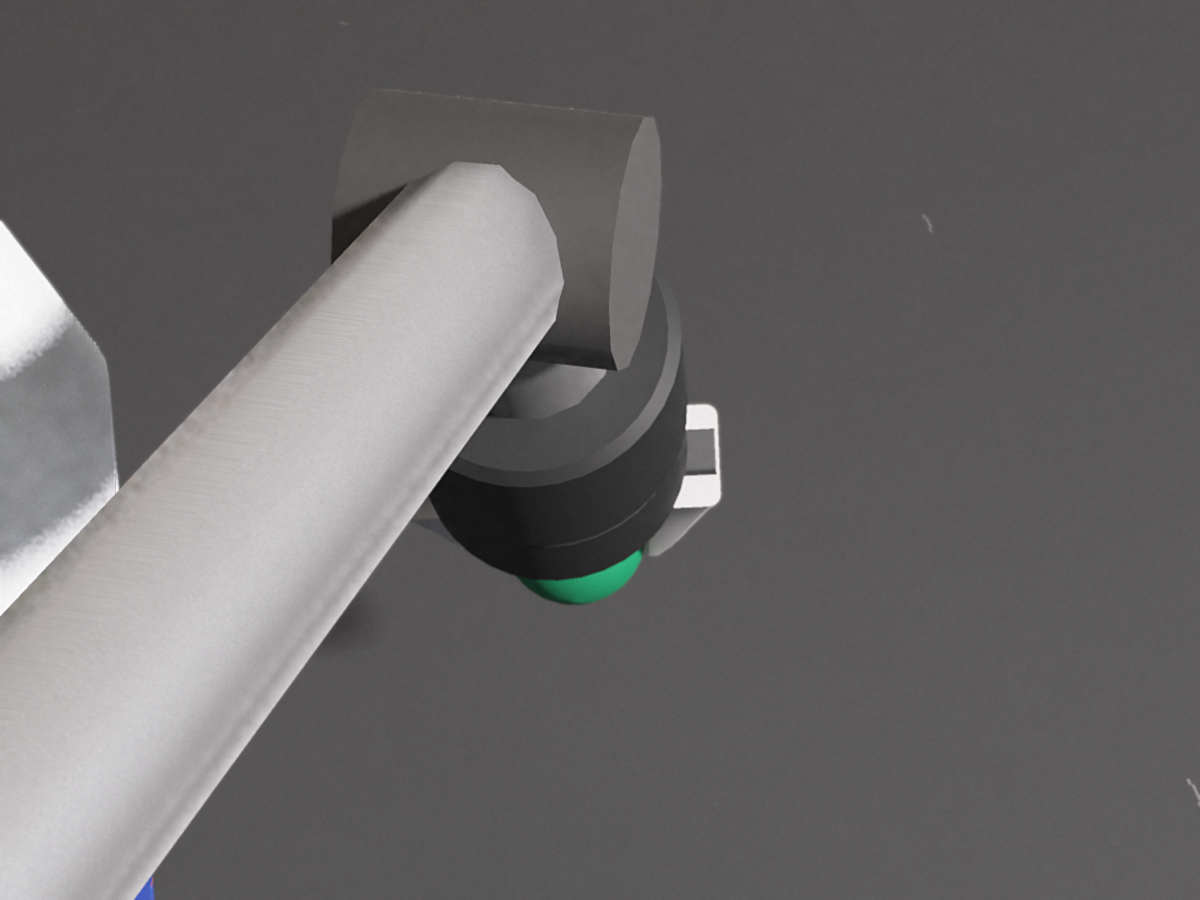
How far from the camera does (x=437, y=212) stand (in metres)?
0.616

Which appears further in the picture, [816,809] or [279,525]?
[816,809]

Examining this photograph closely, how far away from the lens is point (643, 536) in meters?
0.807

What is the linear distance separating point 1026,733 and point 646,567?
0.150 m

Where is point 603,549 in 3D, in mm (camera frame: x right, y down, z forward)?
(1, 26, 795)

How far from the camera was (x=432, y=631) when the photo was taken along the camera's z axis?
39.85 inches

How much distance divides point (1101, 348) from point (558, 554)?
0.442 metres

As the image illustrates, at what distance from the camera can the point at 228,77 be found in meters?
1.373

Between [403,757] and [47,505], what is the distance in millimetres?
300

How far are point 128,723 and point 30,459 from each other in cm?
23.2

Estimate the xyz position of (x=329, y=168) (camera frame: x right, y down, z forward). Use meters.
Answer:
(-0.115, -0.120, 1.298)

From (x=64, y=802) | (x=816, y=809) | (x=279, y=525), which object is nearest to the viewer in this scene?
(x=64, y=802)

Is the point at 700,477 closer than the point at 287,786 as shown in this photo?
Yes

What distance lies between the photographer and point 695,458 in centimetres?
82.5

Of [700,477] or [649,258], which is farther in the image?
[700,477]

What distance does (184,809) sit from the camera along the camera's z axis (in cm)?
45.5

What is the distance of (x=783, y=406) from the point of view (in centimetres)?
113.7

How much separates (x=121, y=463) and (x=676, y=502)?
332 millimetres

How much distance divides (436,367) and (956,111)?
817mm

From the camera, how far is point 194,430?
1.711 ft

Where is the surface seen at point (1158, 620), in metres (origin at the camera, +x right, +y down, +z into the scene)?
(0.187, 0.057, 1.022)

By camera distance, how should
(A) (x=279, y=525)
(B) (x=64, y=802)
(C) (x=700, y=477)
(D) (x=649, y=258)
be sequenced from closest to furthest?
(B) (x=64, y=802), (A) (x=279, y=525), (D) (x=649, y=258), (C) (x=700, y=477)

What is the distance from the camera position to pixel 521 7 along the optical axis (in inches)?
56.78
